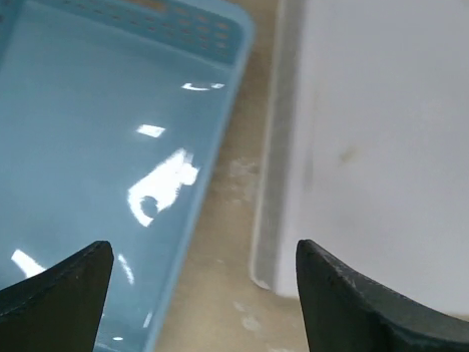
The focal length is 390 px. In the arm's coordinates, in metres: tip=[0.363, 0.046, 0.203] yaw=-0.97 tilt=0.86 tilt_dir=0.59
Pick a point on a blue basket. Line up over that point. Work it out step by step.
Blue basket: at (64, 111)
Where the gripper would land: (210, 218)
Error right in the picture ≈ -0.125 m
Error up in the picture ≈ 0.092 m
Picture right, in the arm's axes = (cos(yaw), sin(yaw)) = (cos(-0.97), sin(-0.97)) = (0.565, -0.825)
Picture up, in the arm's axes = (-sin(yaw), cos(yaw)) = (0.825, 0.565)
Move = error right × picture right + error up × picture up = -0.125 × (0.565, -0.825) + 0.092 × (0.825, 0.565) = (0.005, 0.155) m
New position = tip + move = (0.363, 0.046) + (0.005, 0.155) = (0.368, 0.201) m
Distance to move = √(0.005² + 0.155²) = 0.155 m
Lined up already (within 0.02 m)? 0.155 ≥ 0.02, so no
